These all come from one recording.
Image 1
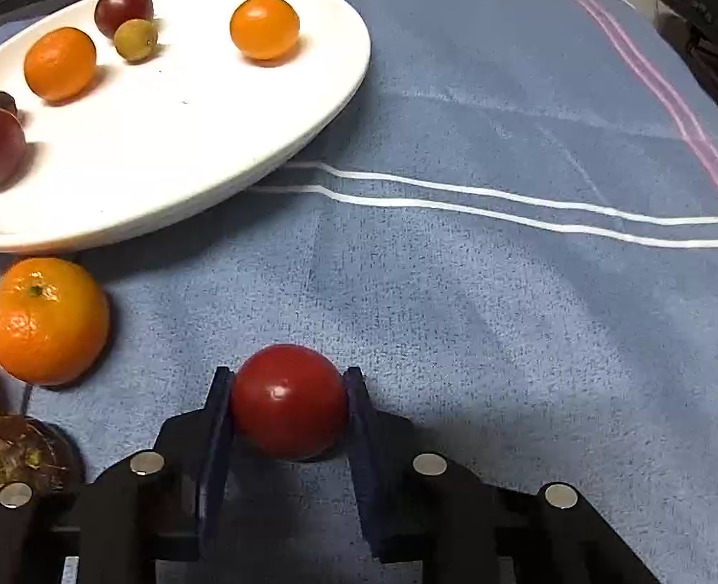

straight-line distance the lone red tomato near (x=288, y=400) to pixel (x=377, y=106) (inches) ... 6.3
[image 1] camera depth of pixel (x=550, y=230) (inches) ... 6.6
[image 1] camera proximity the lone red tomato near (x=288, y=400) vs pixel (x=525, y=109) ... lone red tomato near (x=288, y=400)
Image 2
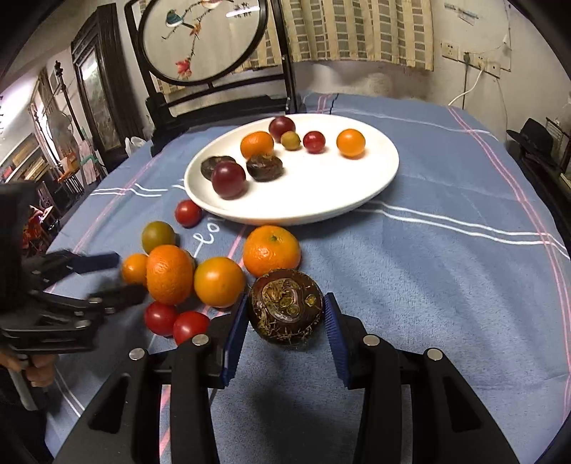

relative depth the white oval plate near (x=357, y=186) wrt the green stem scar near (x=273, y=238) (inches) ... 2.5
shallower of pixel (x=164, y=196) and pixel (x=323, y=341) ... pixel (x=323, y=341)
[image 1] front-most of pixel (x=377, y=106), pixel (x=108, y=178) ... pixel (x=108, y=178)
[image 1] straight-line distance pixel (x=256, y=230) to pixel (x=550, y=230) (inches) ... 4.6
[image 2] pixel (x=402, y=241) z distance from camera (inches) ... 6.8
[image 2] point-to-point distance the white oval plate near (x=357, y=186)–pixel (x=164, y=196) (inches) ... 10.1
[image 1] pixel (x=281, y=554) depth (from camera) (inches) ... 4.1
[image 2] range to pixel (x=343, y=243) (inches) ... 7.1
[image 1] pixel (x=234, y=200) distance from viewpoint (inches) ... 6.6
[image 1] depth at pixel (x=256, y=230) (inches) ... 6.3
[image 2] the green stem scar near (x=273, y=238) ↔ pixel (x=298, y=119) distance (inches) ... 10.2
